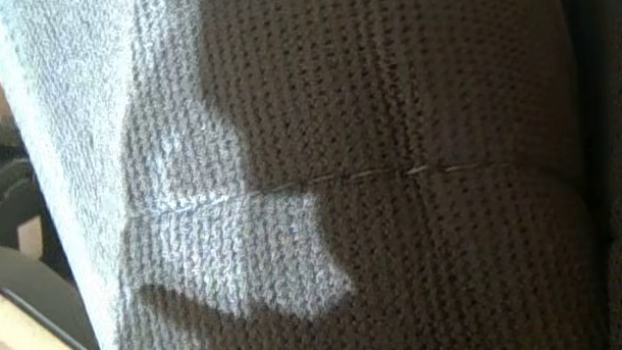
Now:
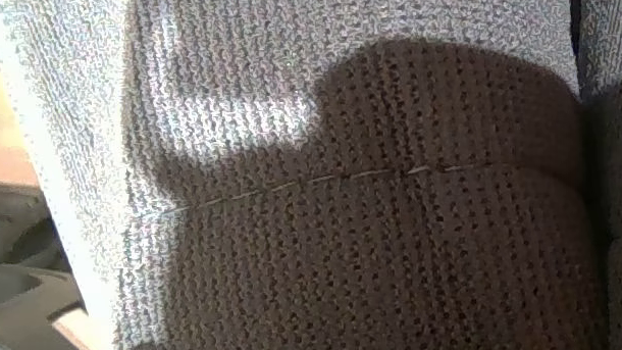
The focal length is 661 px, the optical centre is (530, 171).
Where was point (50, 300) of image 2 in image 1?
out of view
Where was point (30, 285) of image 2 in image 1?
out of view
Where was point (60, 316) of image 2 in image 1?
out of view
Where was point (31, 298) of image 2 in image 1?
out of view
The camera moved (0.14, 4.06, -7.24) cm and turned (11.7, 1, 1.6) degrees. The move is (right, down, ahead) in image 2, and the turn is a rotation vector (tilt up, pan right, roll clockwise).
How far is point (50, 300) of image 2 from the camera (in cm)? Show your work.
In image 1: out of view, so can't triangulate
Depth by eye ≈ 30.3 cm
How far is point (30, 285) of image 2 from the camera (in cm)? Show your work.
In image 1: out of view, so can't triangulate
Depth by eye ≈ 32.2 cm
